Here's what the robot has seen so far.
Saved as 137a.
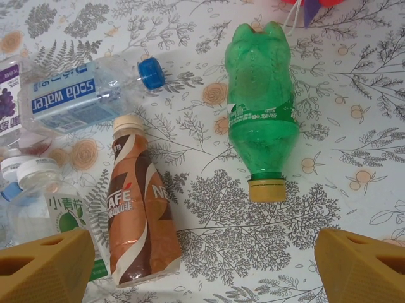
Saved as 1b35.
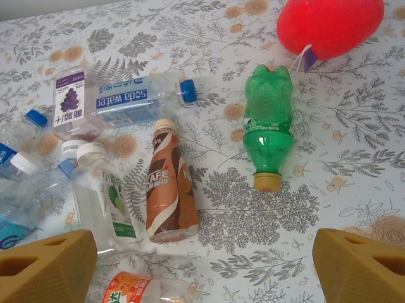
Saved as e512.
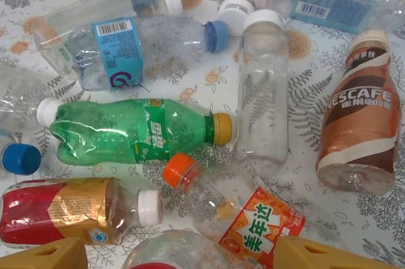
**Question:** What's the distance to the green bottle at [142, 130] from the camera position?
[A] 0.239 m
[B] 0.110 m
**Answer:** A

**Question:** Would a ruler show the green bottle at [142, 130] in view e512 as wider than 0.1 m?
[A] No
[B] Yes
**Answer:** A

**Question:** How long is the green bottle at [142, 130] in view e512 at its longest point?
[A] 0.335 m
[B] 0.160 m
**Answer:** B

